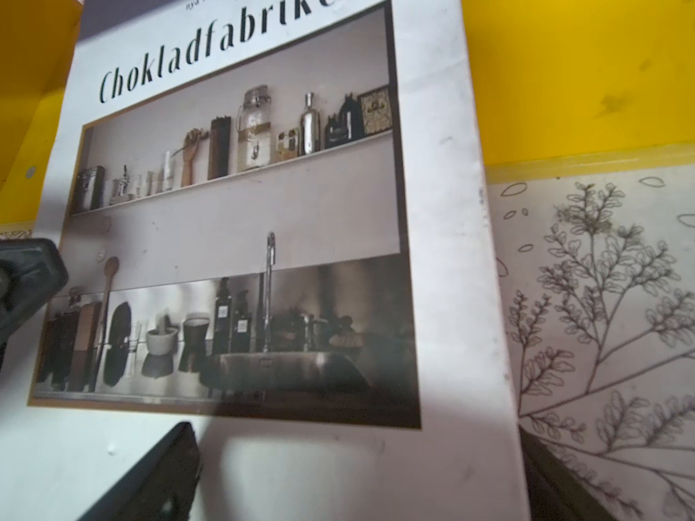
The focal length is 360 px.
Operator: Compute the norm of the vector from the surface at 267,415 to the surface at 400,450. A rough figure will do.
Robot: 35 millimetres
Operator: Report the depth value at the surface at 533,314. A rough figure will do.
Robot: 116 millimetres
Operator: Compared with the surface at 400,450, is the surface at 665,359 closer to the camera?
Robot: Nope
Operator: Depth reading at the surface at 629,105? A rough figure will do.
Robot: 112 millimetres
